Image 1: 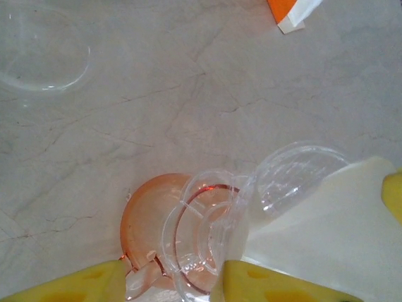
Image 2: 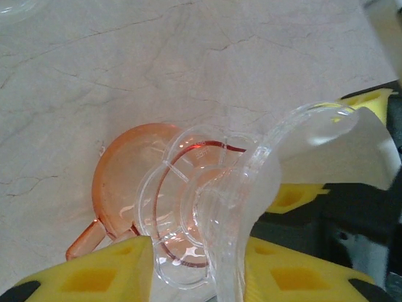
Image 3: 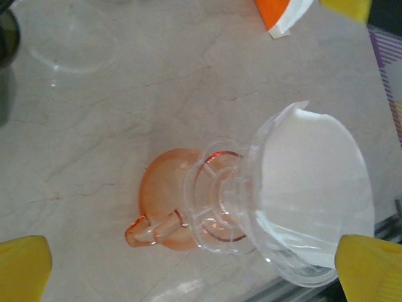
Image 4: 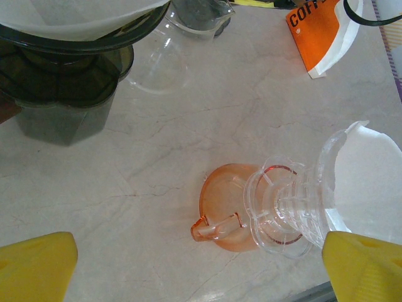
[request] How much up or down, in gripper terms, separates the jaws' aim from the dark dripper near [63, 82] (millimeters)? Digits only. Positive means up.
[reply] +44
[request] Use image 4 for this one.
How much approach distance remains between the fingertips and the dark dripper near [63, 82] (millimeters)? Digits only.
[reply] 93
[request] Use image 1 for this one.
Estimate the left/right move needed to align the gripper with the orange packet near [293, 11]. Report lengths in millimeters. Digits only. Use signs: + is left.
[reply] -153
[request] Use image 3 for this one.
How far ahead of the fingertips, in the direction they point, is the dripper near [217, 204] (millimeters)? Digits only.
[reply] 112
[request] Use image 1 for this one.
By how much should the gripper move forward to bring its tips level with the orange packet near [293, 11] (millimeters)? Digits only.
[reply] 330
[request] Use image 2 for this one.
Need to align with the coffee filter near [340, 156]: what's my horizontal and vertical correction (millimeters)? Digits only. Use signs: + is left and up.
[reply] (-60, +17)
